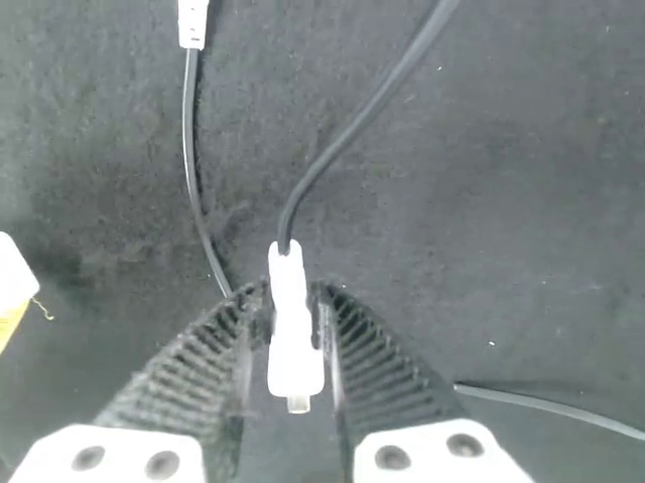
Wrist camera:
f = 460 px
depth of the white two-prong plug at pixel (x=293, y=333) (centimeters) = 12.5
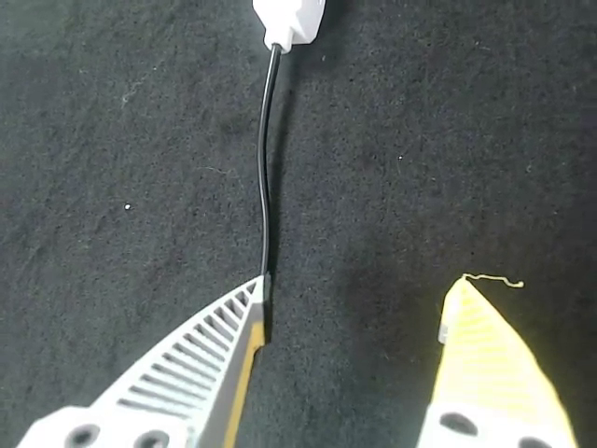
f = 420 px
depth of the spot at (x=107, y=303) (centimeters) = 19.0
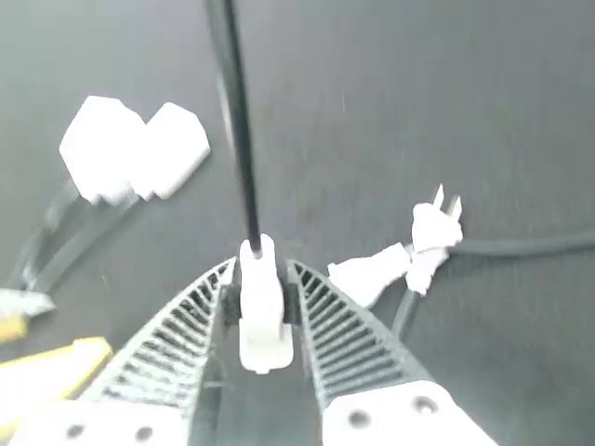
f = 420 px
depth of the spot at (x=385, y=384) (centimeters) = 8.4
